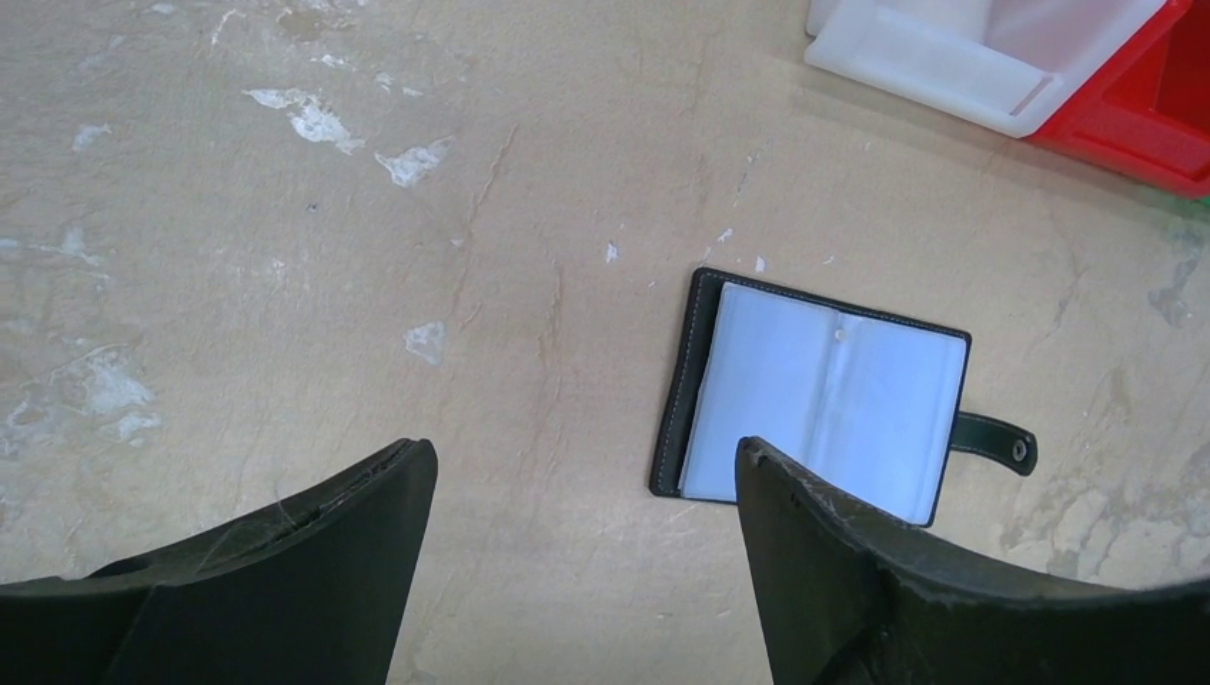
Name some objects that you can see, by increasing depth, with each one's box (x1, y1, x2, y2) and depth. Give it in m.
white plastic bin: [805, 0, 1164, 137]; 0.257 m
red plastic bin: [1027, 0, 1210, 198]; 0.274 m

